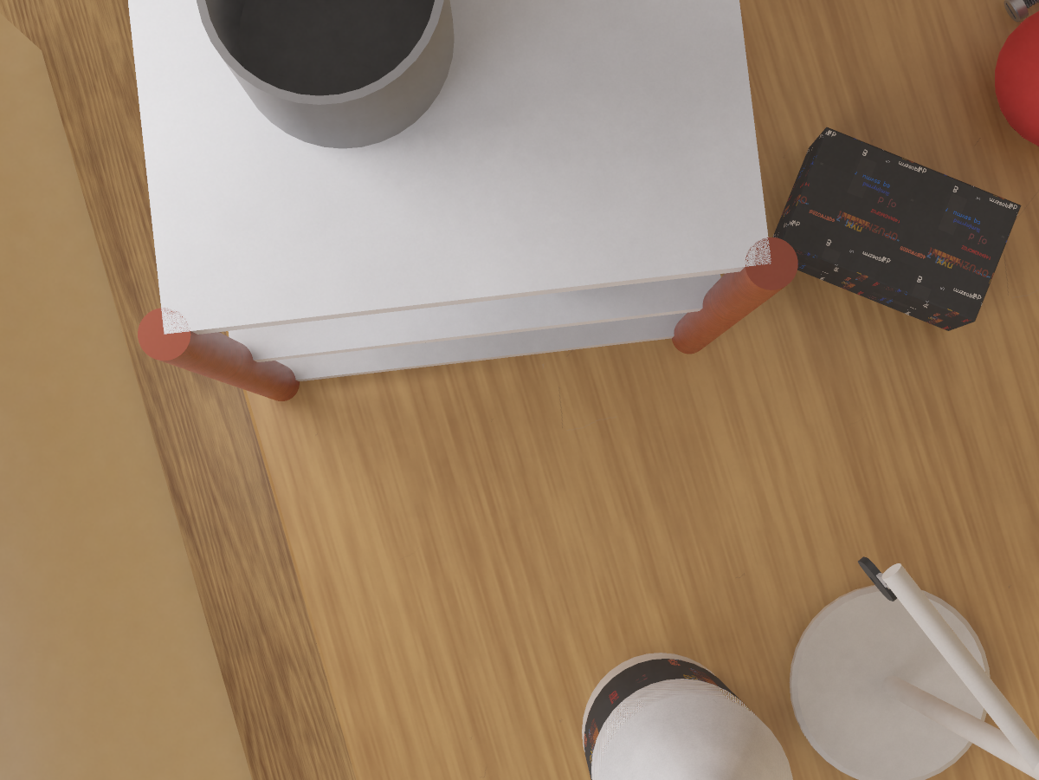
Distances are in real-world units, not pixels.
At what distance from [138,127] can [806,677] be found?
1.15 meters

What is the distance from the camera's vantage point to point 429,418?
45.77 inches

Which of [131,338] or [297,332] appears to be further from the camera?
[131,338]

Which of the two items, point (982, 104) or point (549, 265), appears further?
point (982, 104)

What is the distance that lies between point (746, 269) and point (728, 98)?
0.07 m

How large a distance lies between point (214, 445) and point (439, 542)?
925 millimetres

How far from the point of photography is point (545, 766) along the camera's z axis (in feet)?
3.79

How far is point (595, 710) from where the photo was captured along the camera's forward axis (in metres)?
1.08

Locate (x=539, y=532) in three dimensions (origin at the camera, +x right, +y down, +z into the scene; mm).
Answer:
(11, 80, 1160)

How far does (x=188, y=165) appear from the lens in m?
0.78

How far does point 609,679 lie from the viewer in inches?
44.23

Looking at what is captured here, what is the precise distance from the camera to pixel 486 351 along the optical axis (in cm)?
114.6

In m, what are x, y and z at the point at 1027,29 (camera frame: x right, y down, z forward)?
(0.275, -0.195, 1.117)

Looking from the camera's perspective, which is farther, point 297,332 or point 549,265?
point 297,332

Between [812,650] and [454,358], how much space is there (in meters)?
0.26

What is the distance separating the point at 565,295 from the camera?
965 millimetres

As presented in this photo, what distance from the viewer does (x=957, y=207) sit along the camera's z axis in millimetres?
1097
